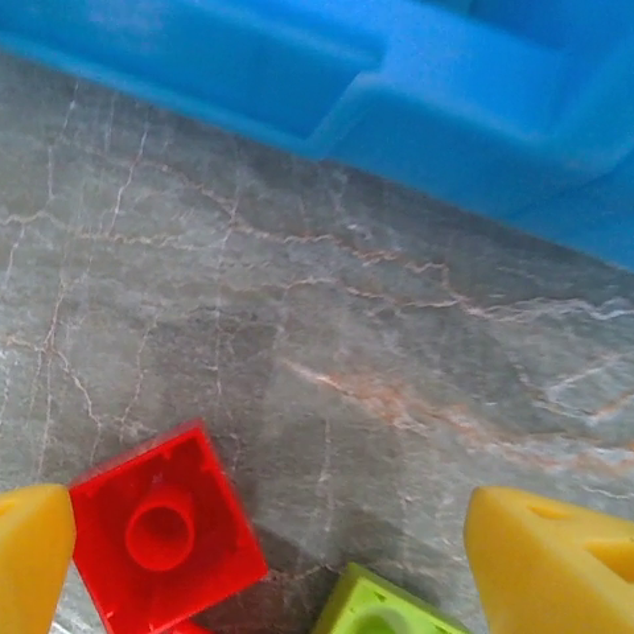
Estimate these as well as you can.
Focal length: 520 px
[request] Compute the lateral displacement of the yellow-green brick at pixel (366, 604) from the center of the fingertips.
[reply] Right by 0.021m
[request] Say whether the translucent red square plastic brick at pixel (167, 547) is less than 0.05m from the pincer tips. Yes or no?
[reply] Yes
